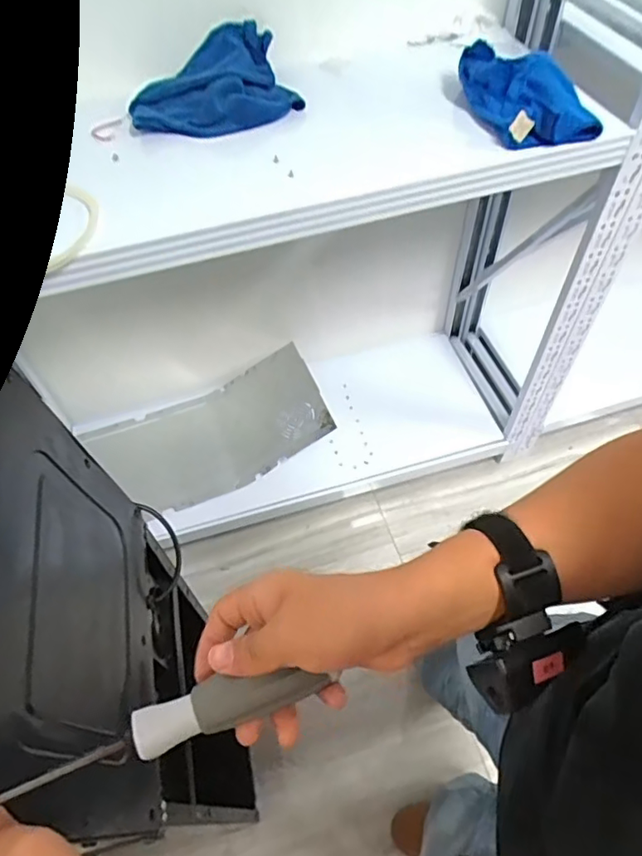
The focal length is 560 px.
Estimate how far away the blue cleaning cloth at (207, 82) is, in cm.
85.7
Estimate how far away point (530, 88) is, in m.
0.77
